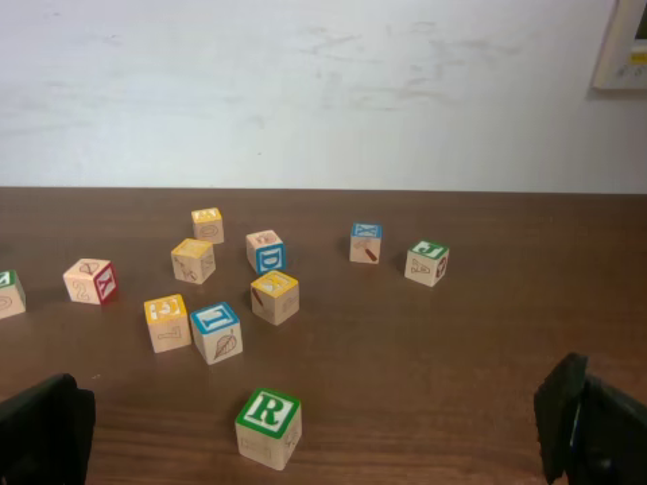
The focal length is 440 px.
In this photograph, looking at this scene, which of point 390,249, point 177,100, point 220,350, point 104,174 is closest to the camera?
point 220,350

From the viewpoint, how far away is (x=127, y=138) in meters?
0.592

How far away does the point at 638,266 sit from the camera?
0.468 metres

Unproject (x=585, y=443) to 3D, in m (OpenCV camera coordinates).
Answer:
(0.048, 0.037, 0.083)

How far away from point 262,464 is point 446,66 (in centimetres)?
49.3

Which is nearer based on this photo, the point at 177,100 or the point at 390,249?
the point at 390,249

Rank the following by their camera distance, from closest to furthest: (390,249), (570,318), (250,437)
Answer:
(250,437) → (570,318) → (390,249)

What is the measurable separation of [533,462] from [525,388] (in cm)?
6.0

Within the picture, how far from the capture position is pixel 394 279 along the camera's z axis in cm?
43.7

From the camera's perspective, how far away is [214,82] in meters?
0.556

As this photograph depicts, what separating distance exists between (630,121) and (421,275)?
0.389 metres

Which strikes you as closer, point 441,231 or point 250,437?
point 250,437

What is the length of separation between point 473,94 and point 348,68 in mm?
164

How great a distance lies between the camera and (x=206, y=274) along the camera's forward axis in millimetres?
426

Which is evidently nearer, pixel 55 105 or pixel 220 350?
pixel 220 350

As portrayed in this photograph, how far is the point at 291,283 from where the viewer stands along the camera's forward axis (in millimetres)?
371

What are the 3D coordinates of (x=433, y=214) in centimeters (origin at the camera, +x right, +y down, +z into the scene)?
(13.8, -3.5, 56.4)

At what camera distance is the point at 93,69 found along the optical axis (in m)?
0.545

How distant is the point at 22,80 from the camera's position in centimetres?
55.0

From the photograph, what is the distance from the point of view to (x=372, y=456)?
27.0 centimetres

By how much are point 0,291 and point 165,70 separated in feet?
1.093

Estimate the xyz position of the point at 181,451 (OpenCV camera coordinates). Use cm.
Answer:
(-8.9, 13.1, 26.7)

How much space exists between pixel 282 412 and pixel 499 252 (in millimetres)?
326
